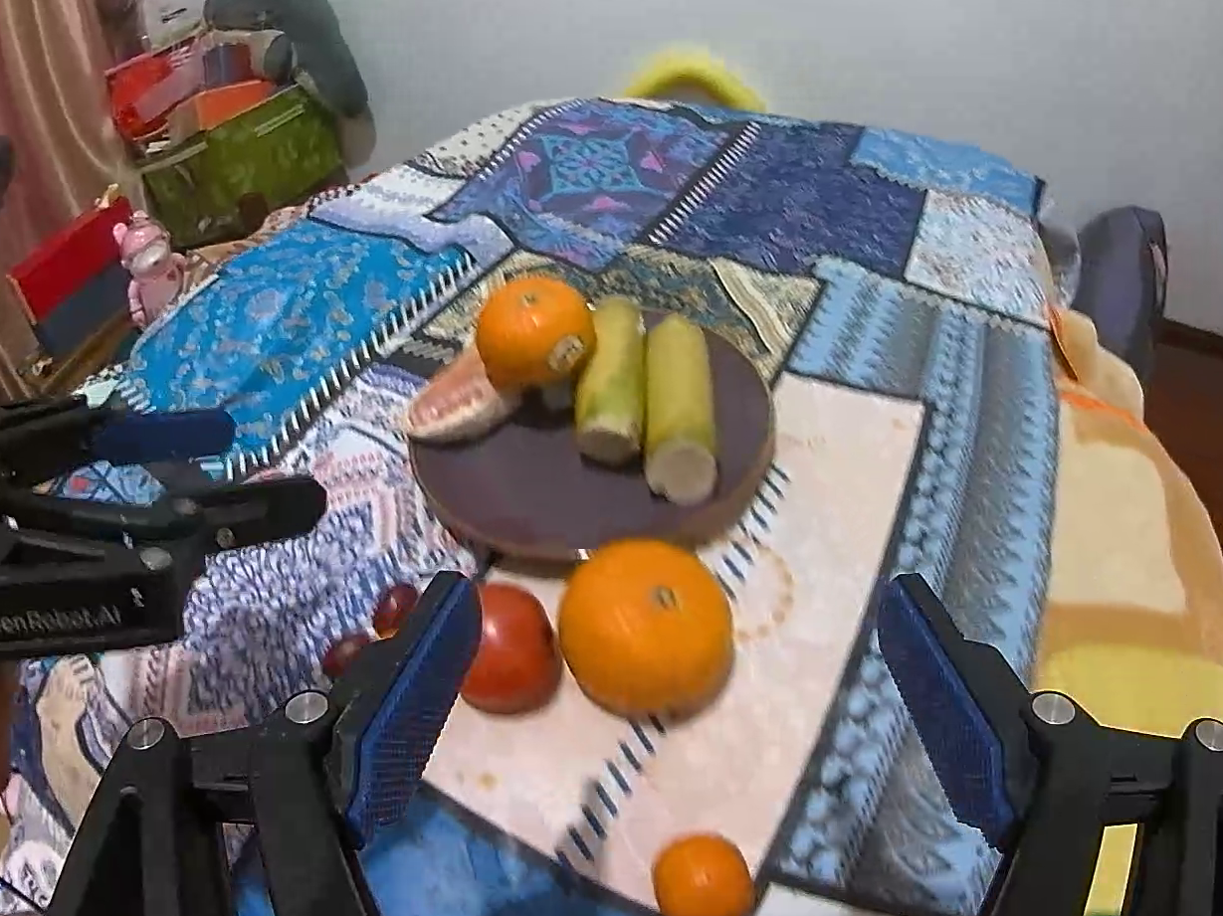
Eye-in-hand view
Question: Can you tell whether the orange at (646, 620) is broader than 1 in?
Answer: yes

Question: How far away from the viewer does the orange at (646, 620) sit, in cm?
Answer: 20.6 cm from the camera.

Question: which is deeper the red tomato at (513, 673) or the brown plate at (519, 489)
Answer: I think the brown plate.

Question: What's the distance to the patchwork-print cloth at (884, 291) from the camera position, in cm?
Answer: I'd say 43.7 cm.

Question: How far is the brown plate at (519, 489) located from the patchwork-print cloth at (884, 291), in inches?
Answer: roughly 11.9 in

